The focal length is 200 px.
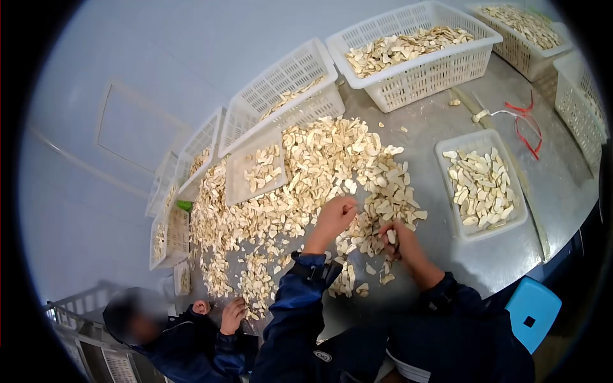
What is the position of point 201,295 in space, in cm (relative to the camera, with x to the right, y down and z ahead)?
(-62.4, 57.8, 80.5)

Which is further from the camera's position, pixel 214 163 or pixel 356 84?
pixel 214 163

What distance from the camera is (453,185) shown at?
0.384 metres

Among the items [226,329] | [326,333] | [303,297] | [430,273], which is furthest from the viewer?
[226,329]

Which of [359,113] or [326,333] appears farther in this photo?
[359,113]

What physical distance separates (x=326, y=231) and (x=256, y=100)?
821 mm

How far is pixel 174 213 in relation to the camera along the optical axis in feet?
3.387

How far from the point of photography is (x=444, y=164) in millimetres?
417

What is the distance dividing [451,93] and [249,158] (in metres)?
0.762

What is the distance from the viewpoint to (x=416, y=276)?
0.325 meters

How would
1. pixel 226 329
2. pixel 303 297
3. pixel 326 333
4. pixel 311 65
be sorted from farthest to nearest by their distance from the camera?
pixel 311 65 > pixel 226 329 > pixel 326 333 > pixel 303 297

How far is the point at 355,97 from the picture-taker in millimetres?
670

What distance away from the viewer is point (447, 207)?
397 mm

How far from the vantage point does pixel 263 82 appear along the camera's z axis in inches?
33.00

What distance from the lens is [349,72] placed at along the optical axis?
474 millimetres

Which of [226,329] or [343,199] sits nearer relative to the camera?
[343,199]

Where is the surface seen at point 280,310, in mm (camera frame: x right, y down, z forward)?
(-79, 259, 354)

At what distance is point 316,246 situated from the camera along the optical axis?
1.344 ft

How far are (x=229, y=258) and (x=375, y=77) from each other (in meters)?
0.863

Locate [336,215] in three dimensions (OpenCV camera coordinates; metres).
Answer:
(0.043, 0.060, 0.437)

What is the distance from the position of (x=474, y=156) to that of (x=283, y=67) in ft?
2.811

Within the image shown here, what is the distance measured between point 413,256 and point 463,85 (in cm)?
58.9

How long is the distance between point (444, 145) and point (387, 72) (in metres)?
0.244
